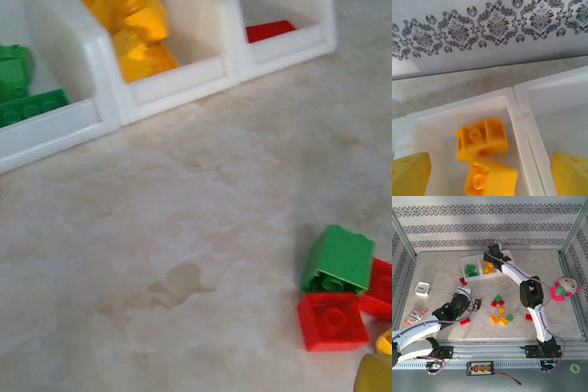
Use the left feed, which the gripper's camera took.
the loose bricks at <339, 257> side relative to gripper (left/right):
right
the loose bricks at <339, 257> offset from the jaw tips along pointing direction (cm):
15
